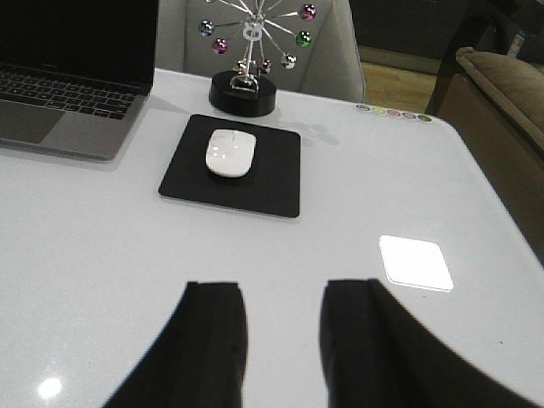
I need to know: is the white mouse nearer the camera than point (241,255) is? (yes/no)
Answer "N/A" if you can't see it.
no
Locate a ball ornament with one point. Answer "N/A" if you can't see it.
(254,35)
